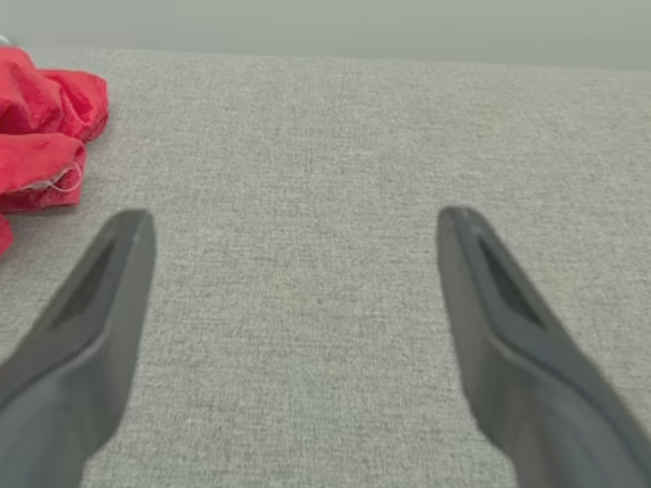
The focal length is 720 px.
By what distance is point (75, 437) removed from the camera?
0.251ft

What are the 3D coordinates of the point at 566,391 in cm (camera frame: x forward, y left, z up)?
(7.6, -2.4, -1.5)

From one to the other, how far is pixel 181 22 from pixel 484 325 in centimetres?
64.1

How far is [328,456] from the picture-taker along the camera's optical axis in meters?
0.228

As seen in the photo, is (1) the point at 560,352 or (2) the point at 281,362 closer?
(1) the point at 560,352

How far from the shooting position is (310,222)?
305 millimetres

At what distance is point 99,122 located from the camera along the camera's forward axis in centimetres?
34.2

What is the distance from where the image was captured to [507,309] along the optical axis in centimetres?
8.6

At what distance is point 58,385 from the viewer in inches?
2.93

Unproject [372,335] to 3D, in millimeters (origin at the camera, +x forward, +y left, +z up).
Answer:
(263, -16, -32)

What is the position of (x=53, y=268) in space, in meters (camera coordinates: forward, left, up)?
(0.277, 0.107, -0.010)

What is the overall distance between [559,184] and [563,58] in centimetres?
38.9

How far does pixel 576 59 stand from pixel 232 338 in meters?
0.539

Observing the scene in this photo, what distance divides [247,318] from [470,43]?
48.7cm

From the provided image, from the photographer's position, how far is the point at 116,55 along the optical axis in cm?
43.6

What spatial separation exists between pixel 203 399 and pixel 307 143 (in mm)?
154

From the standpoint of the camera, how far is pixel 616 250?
0.303m

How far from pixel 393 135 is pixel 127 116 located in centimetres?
13.7

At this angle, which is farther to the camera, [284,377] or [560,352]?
[284,377]

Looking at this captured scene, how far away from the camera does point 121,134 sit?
351 millimetres
